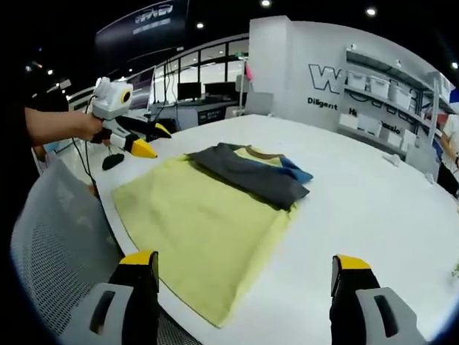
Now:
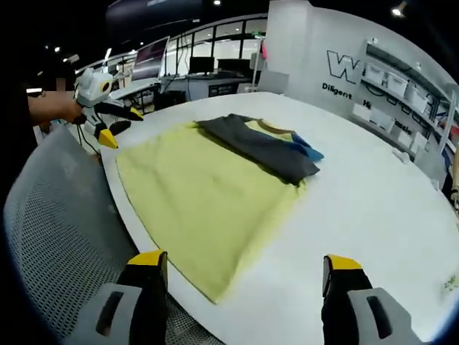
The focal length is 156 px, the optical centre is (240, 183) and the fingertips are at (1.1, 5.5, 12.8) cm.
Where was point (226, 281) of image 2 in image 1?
[226, 307]
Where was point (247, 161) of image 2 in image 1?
[238, 191]
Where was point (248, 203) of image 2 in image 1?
[242, 232]
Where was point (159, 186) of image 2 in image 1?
[155, 220]
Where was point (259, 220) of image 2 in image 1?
[253, 247]
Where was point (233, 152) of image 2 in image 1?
[224, 183]
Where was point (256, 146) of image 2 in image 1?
[245, 175]
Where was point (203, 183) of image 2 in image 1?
[197, 217]
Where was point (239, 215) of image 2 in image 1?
[234, 245]
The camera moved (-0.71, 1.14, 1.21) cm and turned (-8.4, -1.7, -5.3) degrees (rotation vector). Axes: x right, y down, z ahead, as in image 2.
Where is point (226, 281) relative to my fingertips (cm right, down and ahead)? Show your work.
Match in image 1: (226, 307)
Lens distortion: too large to triangulate
Depth by eye ≈ 13.8 cm
Right of the camera ≈ -1.5 cm
Down from the camera ≈ 10.0 cm
Offset = (right, down, depth) − fingertips = (-1.5, 10.0, 13.8) − (1.1, 5.5, 12.8) = (-2.6, 4.5, 1.0) cm
If I closed now, would that point be between the fingertips? no
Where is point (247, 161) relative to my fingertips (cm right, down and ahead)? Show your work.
Match in image 1: (238, 191)
Lens distortion: small
Without the rotation = (238, 191) rotated by (8.4, 1.7, 5.3) degrees = (243, 168)
Parallax in y = 168 − 161 = 7 px, too small to triangulate
Depth by eye ≈ 30.3 cm
Right of the camera ≈ 1.5 cm
Down from the camera ≈ -4.4 cm
Offset = (right, down, depth) − fingertips = (1.5, -4.4, 30.3) − (1.1, 5.5, 12.8) = (0.4, -9.9, 17.5) cm
If I closed now, would that point be between the fingertips? no
